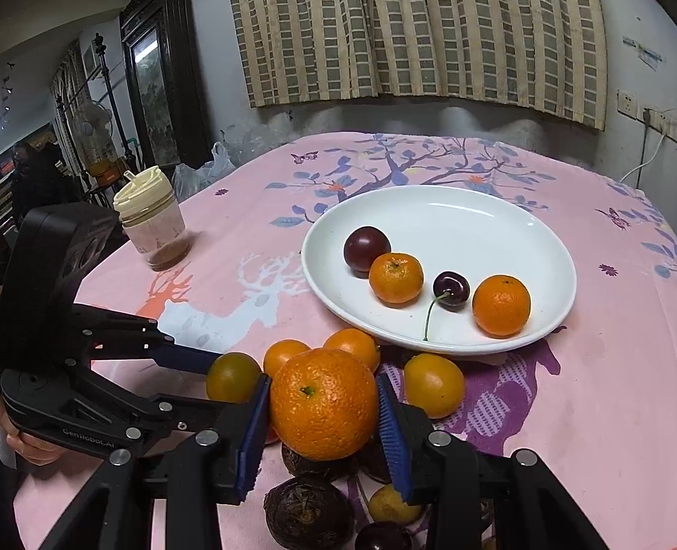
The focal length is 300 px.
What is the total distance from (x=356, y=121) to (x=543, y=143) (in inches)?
28.89

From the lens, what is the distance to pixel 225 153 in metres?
1.232

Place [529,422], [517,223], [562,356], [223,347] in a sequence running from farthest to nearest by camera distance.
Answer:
[517,223] > [223,347] > [562,356] > [529,422]

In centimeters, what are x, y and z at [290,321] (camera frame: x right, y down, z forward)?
(-4.0, 3.8, 24.7)

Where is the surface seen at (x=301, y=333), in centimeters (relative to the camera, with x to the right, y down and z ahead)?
(-2.9, 4.6, 23.5)

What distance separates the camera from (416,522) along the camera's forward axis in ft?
0.375

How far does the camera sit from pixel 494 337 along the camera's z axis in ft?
0.632

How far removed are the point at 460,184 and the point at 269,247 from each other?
298mm

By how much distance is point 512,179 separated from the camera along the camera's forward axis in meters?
0.437

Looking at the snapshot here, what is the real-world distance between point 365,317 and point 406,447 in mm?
157

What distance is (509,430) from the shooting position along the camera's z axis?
0.146 m

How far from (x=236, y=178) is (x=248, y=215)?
189mm

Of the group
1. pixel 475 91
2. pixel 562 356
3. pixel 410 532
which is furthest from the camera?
pixel 475 91

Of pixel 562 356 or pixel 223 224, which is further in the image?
pixel 223 224

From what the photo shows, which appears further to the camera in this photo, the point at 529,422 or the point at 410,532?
the point at 529,422

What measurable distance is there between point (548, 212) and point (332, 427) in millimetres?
426

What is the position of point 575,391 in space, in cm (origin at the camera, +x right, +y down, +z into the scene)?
(17.2, 7.7, 15.4)

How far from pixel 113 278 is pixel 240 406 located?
0.394 m

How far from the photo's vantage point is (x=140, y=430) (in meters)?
0.099

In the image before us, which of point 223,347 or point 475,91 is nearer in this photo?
point 223,347

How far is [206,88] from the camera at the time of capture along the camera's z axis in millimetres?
1327

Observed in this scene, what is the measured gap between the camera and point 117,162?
184.4 cm

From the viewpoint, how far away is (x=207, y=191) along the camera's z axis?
1.751 ft
